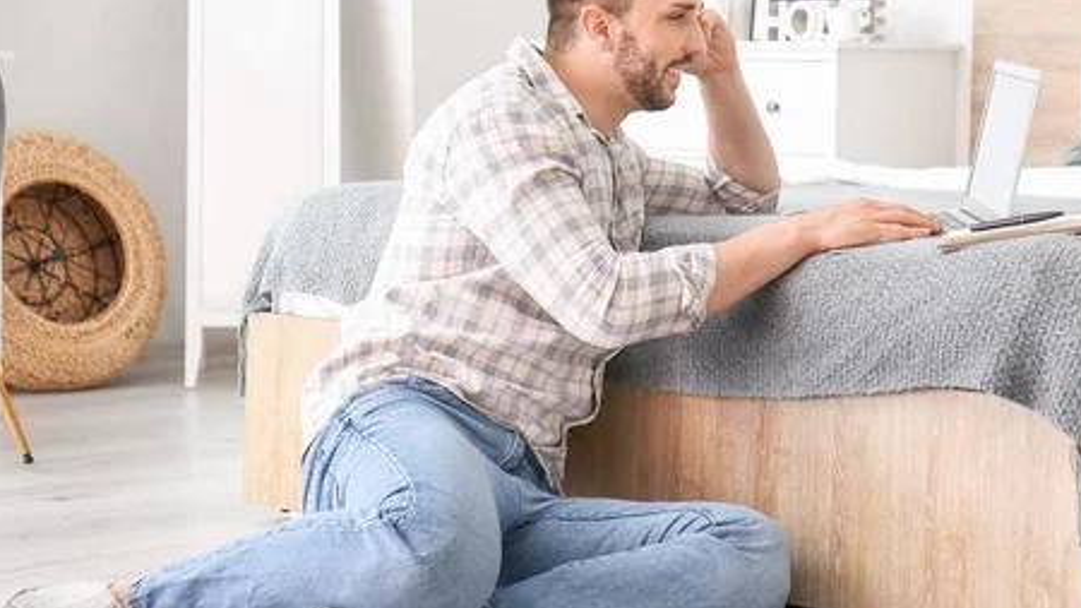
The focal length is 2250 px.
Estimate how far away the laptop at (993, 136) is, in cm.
295.1
